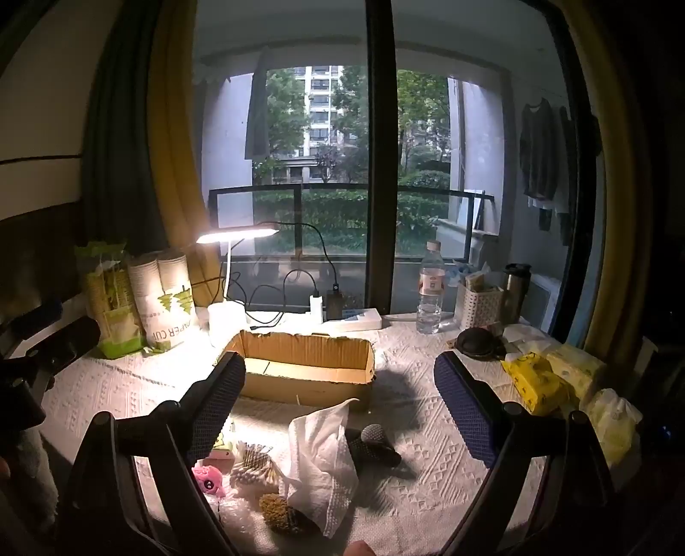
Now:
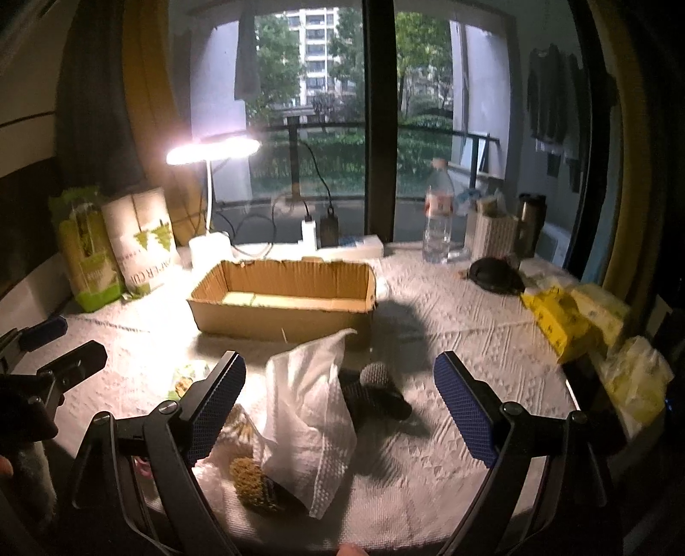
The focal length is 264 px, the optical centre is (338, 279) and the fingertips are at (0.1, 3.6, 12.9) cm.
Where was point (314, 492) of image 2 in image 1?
[327, 518]
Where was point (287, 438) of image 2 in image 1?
[306, 479]
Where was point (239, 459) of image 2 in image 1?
[267, 495]
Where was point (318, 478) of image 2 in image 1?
[329, 508]
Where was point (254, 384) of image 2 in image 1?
[278, 440]
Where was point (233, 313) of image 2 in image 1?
[254, 379]
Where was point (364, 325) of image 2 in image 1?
[365, 394]
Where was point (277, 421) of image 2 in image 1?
[299, 466]
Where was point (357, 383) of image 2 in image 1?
[359, 439]
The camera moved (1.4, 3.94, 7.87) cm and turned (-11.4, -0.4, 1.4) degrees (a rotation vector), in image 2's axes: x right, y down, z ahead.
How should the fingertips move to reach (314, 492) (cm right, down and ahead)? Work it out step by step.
Same point in image 1: (327, 518)
Lens distortion: too large to triangulate
Depth: about 15.8 cm
Right of the camera: about -1.9 cm
Down from the camera: about 16.9 cm
Offset = (right, down, depth) - fingertips = (-1.9, 16.9, 15.8) - (0.1, 3.6, 12.9) = (-2.0, 13.3, 2.9) cm
Between the fingers? no
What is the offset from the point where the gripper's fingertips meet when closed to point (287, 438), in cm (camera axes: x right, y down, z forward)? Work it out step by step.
Same point in image 1: (306, 479)
Lens distortion: too large to triangulate
Depth: about 19.1 cm
Right of the camera: about -4.3 cm
Down from the camera: about 13.4 cm
Offset = (right, down, depth) - fingertips = (-4.3, 13.4, 19.1) - (0.1, 3.6, 12.9) = (-4.4, 9.8, 6.2) cm
Between the fingers? no
